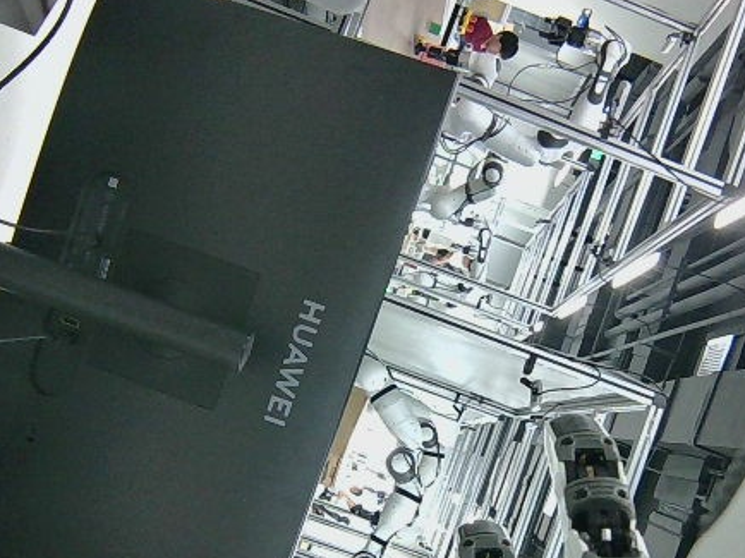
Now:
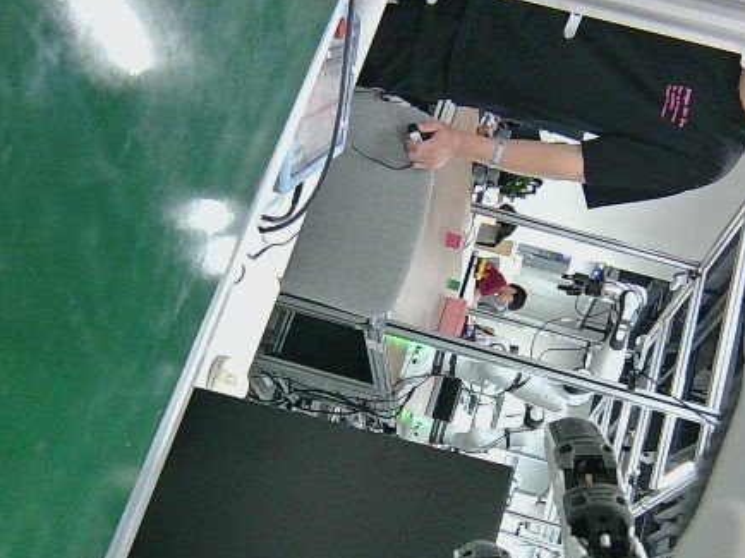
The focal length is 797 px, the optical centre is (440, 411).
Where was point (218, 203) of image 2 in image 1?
out of view
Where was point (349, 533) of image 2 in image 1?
[290, 130]
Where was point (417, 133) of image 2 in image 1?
out of view
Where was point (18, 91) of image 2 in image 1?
out of view
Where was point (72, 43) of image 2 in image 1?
out of view
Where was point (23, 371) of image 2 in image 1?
out of view
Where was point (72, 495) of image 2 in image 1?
out of view
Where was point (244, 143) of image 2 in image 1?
out of view
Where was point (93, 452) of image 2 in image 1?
out of view
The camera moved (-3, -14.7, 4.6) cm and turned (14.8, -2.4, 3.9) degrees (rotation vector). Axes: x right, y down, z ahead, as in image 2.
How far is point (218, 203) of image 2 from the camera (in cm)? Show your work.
Same point in image 1: out of view, so can't triangulate
Depth ≈ 24.9 cm
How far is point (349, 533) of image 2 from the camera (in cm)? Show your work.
Same point in image 1: (290, 130)
Lens distortion: small
With the camera's turn undone = (290, 130) rotated by (-14.8, 2.4, -3.9) degrees = (321, 357)
Parallax in y = 357 − 533 = -176 px
Pixels from centre = 357 − 411 = -54 px
Depth = (focal length × move down − pixels from centre × move ahead) ÷ parallax = (797 × (-14.7) − (-54) × 4.6) ÷ (-176) = (-11715.9 − (-248.4)) ÷ (-176) = -11467.5 ÷ (-176) = 65.2 cm
